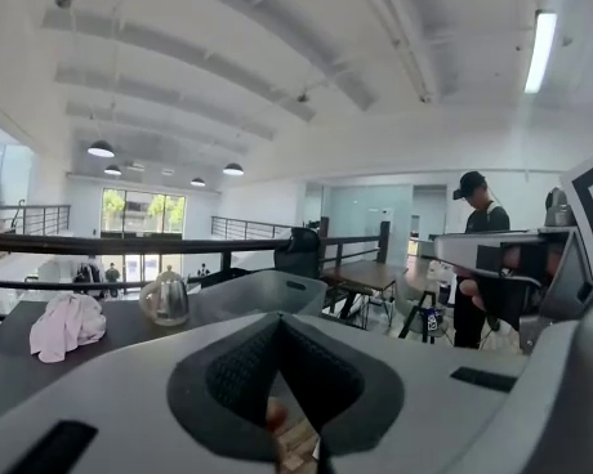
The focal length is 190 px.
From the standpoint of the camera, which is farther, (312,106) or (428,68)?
(312,106)

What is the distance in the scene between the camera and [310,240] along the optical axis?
4.512ft

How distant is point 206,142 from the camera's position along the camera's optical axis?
475.2 centimetres

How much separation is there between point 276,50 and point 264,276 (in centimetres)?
326.5

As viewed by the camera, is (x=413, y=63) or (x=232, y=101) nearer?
(x=413, y=63)

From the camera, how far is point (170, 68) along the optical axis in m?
2.249

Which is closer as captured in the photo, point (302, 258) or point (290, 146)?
point (302, 258)

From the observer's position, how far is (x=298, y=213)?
4.879 meters

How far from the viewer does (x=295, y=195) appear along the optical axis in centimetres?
488.8

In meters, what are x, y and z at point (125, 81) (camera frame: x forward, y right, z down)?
(2.214, -3.258, -2.963)

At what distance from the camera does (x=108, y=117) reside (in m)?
2.814

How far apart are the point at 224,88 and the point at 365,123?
9.595 feet

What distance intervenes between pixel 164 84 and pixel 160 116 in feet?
3.719

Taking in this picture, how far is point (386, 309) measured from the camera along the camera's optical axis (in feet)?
7.483

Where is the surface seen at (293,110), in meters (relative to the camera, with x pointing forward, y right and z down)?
(3.729, -0.027, -2.767)

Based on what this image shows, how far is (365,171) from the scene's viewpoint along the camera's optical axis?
358.7 centimetres

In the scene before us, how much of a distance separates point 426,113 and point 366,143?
1245 mm
